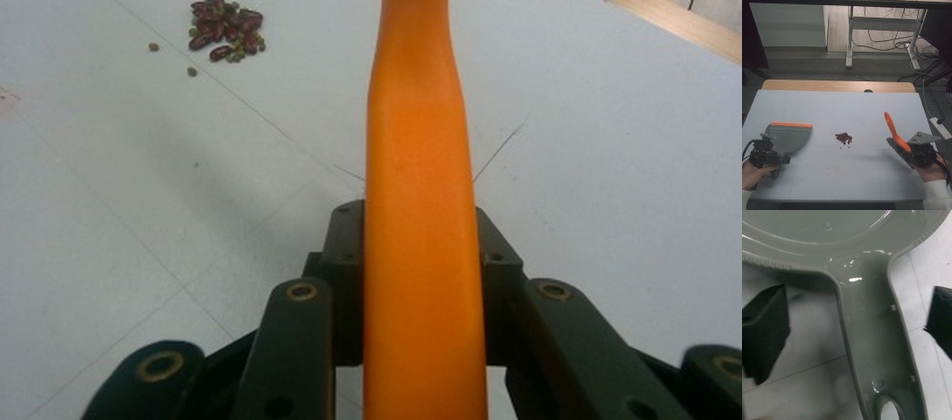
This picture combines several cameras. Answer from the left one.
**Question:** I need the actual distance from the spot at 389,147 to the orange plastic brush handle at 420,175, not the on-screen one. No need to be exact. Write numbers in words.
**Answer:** ten millimetres

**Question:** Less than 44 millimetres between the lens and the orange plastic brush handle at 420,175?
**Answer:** nope

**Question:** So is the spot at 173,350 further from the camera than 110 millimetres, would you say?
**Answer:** nope

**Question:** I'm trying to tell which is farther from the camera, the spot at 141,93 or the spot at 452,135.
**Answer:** the spot at 141,93

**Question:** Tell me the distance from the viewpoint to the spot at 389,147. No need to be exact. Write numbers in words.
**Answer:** eighty-five millimetres

